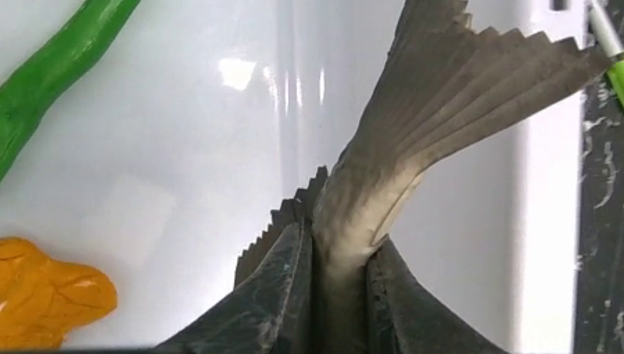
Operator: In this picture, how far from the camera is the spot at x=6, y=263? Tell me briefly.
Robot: 26.8 centimeters from the camera.
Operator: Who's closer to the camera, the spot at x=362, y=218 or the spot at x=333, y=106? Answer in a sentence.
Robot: The spot at x=362, y=218 is closer.
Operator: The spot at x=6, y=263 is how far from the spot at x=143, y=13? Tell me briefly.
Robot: About 12.6 centimeters apart.
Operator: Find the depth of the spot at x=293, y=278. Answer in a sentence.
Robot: It's about 10.9 centimeters away.
